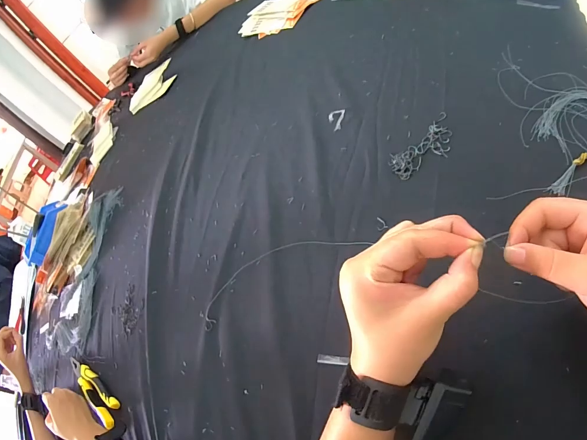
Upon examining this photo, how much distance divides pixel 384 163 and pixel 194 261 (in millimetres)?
282

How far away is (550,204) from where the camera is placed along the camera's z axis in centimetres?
19.6

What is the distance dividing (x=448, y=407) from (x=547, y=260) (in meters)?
0.128

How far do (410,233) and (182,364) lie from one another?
347 mm

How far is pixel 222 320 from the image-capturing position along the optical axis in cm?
41.4

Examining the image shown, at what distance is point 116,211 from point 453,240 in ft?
2.206

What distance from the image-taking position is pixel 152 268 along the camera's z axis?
0.526 m

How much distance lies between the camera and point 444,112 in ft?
1.300

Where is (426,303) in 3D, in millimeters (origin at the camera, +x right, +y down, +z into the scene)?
(78, 50, 198)

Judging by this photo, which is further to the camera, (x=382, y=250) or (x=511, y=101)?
(x=511, y=101)

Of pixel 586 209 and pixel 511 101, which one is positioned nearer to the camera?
pixel 586 209

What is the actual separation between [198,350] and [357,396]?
25.7 cm

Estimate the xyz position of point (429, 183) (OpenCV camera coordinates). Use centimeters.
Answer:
(14.2, -4.1, 36.1)

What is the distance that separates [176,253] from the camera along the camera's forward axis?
1.684 feet

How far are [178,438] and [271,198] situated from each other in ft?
1.073

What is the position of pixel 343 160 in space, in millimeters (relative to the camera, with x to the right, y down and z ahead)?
(59, -73, 436)

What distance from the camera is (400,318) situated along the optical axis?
20.4 centimetres

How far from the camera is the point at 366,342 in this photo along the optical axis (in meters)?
0.221

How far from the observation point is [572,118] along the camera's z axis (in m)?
0.305

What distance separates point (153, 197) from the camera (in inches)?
24.51

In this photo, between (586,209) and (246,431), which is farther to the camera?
(246,431)
